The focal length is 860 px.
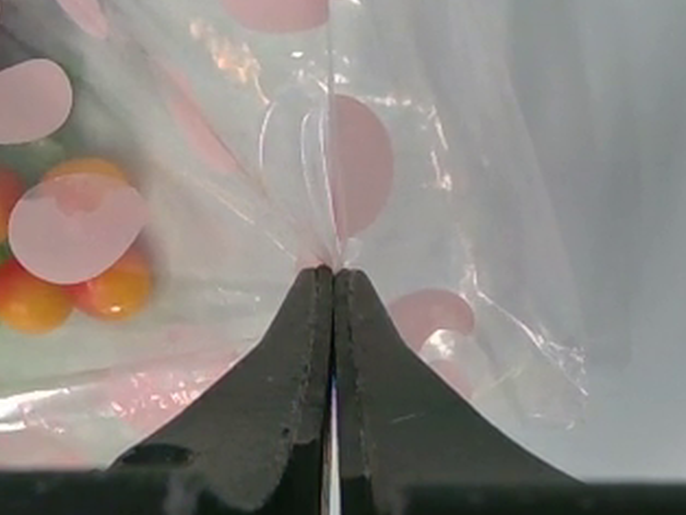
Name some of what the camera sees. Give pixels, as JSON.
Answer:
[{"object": "zip-top bag", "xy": [171, 64]}]

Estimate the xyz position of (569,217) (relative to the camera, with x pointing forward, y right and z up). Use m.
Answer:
(0.217, 0.059, 0.012)

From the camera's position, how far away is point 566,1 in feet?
0.691

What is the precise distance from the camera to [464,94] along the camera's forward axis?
218 millimetres

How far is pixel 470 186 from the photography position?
0.220m

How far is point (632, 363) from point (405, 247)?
0.068 metres

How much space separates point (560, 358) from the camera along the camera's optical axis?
221mm

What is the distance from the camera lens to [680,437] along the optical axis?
0.215m

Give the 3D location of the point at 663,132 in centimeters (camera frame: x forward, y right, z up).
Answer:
(20.6, 8.0, 3.3)

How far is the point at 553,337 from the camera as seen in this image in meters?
0.220

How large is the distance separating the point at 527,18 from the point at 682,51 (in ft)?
0.132

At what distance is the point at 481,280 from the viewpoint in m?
0.220

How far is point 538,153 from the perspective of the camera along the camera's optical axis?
0.218 m
